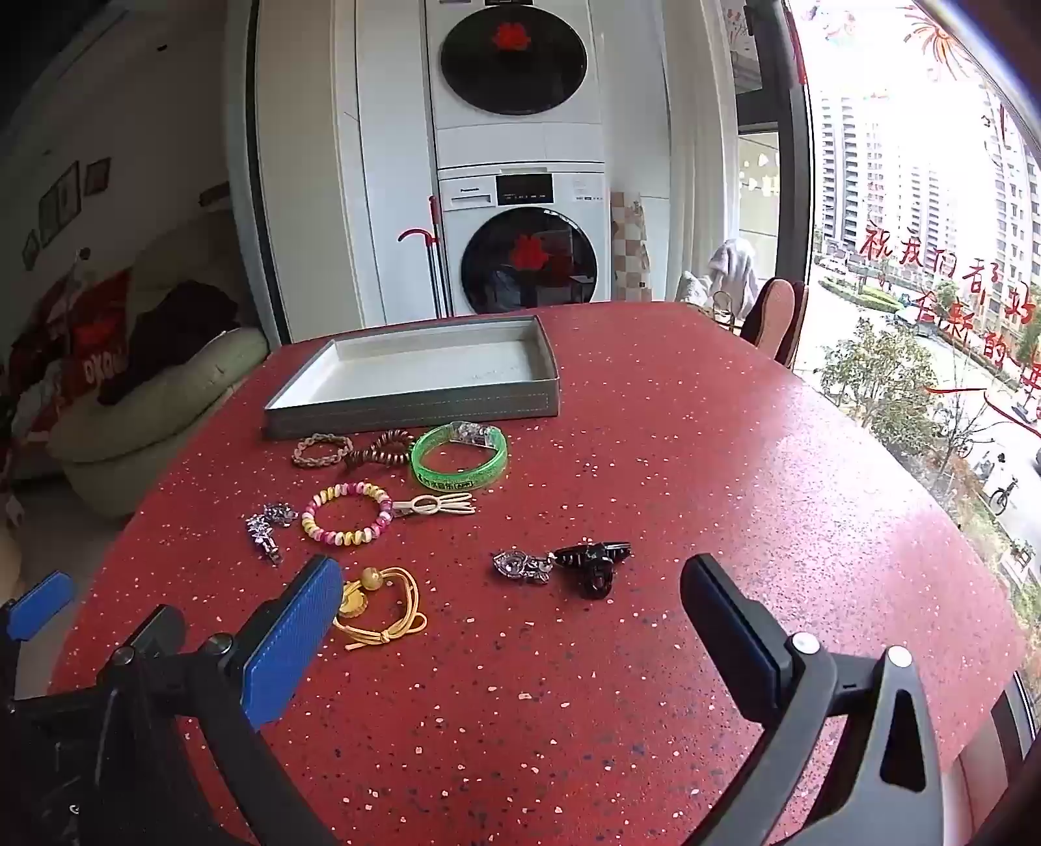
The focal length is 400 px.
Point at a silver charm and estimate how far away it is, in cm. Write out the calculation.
Location: (514, 565)
Endpoints: (492, 559), (550, 573)
Apparent size = √((550 − 492)² + (573 − 559)²) = 60 px
Real size ≈ 3.4 cm
Depth = focal length × real size ÷ apparent size = 400 × 3.4 ÷ 60 = 22.7 cm
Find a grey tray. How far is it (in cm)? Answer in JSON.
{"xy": [468, 368], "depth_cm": 45.8}
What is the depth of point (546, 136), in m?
1.072
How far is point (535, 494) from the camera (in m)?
0.276
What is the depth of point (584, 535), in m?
0.240
